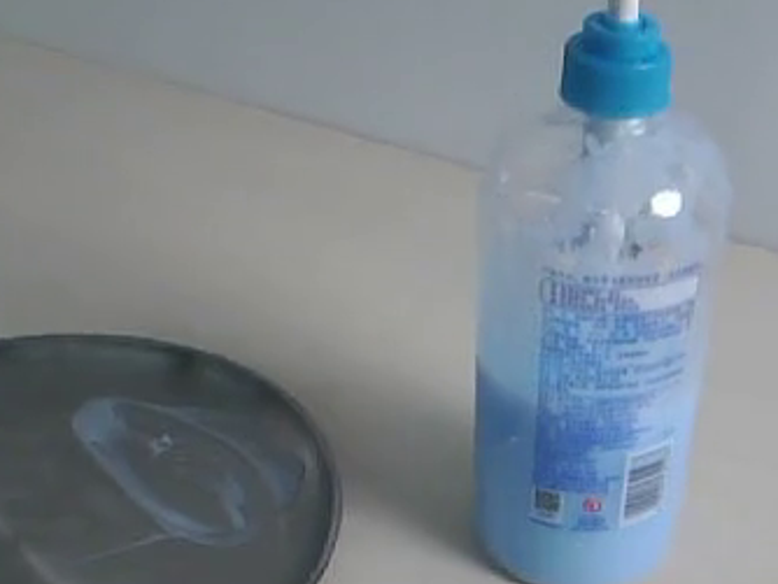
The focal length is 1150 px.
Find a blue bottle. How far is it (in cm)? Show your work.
Position in the image: (597, 412)
Endpoints: (479, 250), (712, 283)
Apparent size = sqrt((712 - 479)^2 + (283 - 250)^2) = 235 px
Actual size ≈ 8.1 cm
Depth = focal length * actual size / apparent size = 1150 * 8.1 / 235 = 39.6 cm
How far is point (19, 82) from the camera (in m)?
0.815
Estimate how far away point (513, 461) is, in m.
0.431
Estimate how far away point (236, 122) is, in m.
0.792
